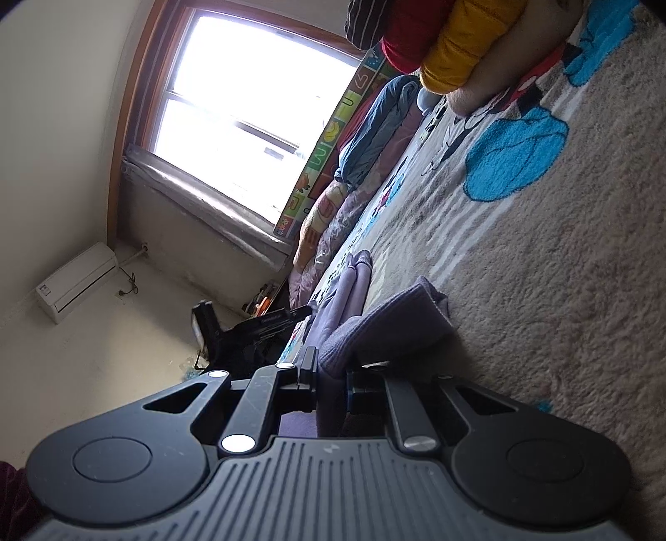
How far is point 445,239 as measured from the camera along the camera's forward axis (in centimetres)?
20.6

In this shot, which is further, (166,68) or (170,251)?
(170,251)

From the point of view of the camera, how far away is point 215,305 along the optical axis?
8.670 feet

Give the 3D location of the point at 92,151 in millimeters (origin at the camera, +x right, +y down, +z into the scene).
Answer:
(-1791, -980, 1683)

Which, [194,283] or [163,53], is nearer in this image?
[163,53]

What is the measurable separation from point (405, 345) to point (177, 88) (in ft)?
8.32

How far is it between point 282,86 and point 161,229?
1558 millimetres

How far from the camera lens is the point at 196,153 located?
80.24 inches

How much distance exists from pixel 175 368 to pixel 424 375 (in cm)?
235.1

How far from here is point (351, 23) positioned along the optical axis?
264 millimetres

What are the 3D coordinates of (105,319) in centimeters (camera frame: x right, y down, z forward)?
(-179.8, 31.1, 200.7)

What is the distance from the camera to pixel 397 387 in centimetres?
8.0

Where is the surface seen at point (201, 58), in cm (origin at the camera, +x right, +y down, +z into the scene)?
(-91.4, -158.4, 165.4)

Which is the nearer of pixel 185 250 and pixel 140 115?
pixel 140 115

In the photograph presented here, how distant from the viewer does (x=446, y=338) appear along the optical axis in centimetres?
12.2

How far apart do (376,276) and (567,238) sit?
0.919ft

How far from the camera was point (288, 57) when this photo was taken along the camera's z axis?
1.58 metres

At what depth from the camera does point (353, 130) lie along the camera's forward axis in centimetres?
147.9

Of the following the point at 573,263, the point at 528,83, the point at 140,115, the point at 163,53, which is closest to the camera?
the point at 573,263

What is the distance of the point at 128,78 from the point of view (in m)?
1.50

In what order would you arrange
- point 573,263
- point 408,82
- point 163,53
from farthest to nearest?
point 163,53 > point 408,82 > point 573,263

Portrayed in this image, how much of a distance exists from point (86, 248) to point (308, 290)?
7.255ft

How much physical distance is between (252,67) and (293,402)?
7.184 ft
